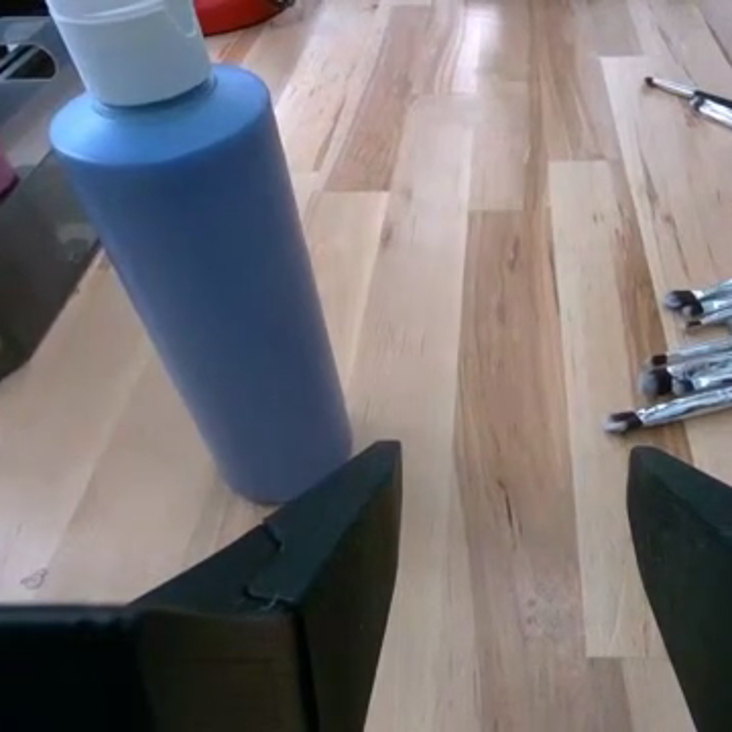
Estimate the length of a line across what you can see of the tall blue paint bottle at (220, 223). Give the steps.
True size ≈ 4.6 cm
Endpoints: (121, 275), (289, 188)
Size in the image = √((289 - 121)² + (275 - 188)²) = 189 px
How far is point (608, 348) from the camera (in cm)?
27.9
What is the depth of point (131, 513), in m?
0.234
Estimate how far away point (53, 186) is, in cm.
30.1
